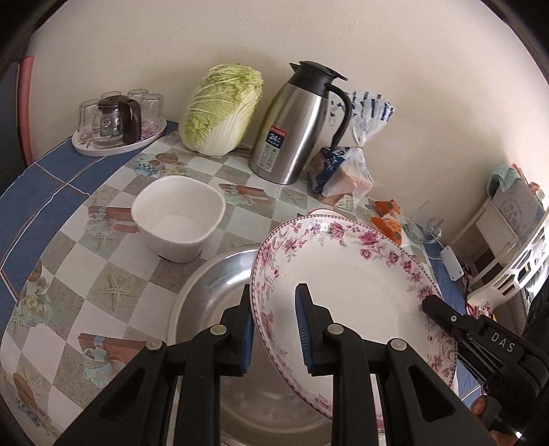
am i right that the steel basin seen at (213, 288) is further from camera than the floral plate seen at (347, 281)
yes
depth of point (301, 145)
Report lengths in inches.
about 16.0 inches
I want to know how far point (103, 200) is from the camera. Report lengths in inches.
about 10.2 inches
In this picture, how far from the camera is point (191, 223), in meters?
about 0.301 meters
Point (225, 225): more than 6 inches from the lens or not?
yes
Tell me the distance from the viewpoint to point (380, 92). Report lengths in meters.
about 0.396 meters
